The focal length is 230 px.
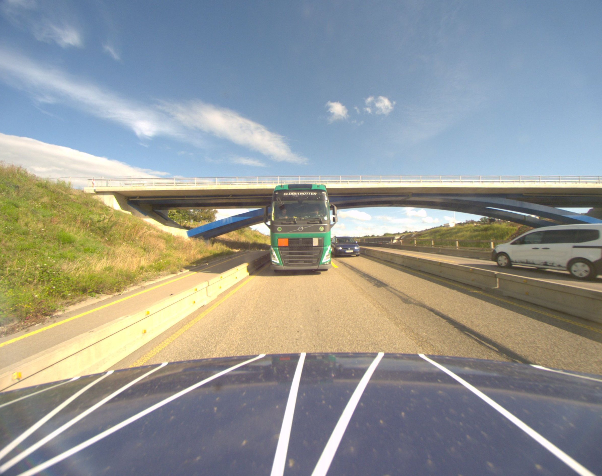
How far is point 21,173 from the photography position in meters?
13.9

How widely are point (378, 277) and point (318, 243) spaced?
103 inches

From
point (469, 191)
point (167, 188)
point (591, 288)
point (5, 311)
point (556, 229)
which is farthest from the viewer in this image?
point (556, 229)

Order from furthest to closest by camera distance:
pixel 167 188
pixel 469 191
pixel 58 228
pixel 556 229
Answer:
pixel 556 229 → pixel 469 191 → pixel 167 188 → pixel 58 228

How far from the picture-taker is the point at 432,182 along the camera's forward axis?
27780mm

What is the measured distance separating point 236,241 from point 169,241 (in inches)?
949

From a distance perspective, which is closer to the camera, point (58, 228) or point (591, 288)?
point (591, 288)

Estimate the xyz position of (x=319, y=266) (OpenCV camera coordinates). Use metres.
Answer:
(0.76, 1.15, 9.27)

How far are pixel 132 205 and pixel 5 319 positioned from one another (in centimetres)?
3014

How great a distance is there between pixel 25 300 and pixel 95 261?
619 centimetres

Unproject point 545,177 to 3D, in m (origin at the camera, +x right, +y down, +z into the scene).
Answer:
(30.23, -7.47, 28.01)

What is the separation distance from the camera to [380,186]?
90.4 ft

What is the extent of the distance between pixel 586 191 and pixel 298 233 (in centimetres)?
4320

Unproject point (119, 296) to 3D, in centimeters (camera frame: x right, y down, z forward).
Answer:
(-522, 169, 669)

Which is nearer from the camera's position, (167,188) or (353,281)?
(353,281)

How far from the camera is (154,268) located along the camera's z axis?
1084cm

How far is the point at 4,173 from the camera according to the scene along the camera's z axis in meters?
12.5

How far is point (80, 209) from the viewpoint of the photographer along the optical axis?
1454 centimetres

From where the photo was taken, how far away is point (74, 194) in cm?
1694

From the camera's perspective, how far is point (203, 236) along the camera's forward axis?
34495 mm

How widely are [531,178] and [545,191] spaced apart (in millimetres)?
3947

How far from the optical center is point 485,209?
116 ft

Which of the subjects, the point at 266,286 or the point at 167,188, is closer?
the point at 266,286
